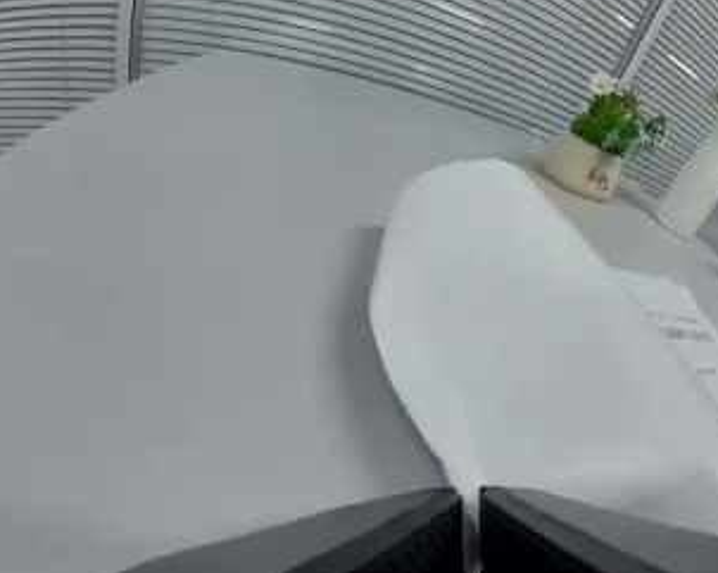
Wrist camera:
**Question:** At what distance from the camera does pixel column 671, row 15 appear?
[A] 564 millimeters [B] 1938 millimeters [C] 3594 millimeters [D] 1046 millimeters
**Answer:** [A] 564 millimeters

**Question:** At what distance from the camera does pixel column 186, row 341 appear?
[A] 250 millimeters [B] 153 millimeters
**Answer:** [B] 153 millimeters

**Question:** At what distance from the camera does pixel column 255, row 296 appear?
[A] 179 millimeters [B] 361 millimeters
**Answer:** [A] 179 millimeters

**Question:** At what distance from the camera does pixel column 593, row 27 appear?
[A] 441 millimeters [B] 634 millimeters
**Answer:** [B] 634 millimeters

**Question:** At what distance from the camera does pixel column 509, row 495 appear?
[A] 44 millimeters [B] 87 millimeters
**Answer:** [B] 87 millimeters

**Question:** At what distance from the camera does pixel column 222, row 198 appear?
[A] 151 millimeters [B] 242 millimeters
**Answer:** [B] 242 millimeters

